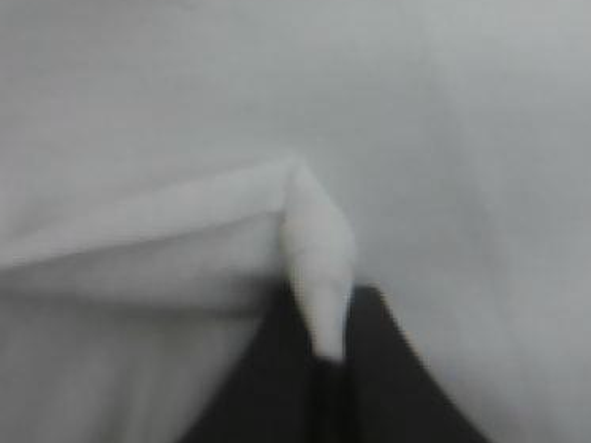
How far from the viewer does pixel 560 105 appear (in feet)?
0.380

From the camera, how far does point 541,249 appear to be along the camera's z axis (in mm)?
124

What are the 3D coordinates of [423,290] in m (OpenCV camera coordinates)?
(0.021, 0.011, 0.126)

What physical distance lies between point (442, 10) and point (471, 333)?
2.06 inches

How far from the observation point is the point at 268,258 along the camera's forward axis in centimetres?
11.5

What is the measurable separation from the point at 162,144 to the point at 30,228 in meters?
0.022

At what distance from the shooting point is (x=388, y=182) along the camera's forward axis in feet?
0.393

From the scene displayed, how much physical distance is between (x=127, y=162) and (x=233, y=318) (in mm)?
28

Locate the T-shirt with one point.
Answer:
(537, 114)

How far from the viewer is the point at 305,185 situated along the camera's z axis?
0.117 meters

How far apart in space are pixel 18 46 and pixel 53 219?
0.025 metres

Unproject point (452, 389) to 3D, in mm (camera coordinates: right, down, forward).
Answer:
(26, 27, 131)

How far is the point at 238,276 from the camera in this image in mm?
115

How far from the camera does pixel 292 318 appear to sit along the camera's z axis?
0.106 m

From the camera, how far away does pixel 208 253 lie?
11.4 cm
